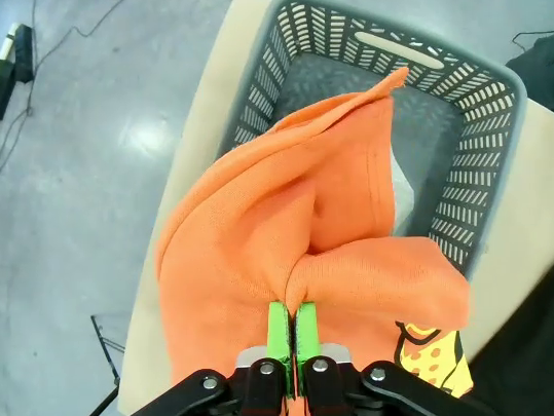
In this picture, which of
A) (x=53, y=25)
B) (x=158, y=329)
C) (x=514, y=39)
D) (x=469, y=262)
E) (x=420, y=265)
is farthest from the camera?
(x=53, y=25)

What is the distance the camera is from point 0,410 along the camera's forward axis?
63.69 inches

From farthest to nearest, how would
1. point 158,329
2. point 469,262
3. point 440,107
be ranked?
point 158,329
point 440,107
point 469,262

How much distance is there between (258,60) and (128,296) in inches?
52.84

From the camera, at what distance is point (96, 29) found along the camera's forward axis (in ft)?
4.284

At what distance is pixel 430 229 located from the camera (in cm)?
38.1

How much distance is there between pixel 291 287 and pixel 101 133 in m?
1.425

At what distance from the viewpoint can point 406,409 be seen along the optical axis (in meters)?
0.087

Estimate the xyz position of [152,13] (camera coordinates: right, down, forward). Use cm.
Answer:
(-49.5, -76.3, 127.4)

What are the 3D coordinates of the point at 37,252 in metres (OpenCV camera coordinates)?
(-1.083, 0.197, 1.433)

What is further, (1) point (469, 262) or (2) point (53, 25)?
(2) point (53, 25)

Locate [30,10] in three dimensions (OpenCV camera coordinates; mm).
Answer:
(-1208, -954, 1341)

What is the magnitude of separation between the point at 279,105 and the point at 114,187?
3.778ft

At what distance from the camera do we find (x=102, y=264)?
139.3cm

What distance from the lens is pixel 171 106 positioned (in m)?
1.298

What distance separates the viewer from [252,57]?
27.4 centimetres

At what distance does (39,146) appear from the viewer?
54.44 inches

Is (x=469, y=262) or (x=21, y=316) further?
(x=21, y=316)

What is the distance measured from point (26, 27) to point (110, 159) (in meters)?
0.846

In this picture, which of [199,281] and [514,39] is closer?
[199,281]

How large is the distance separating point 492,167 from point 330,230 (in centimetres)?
19.6

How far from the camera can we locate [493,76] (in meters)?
0.260
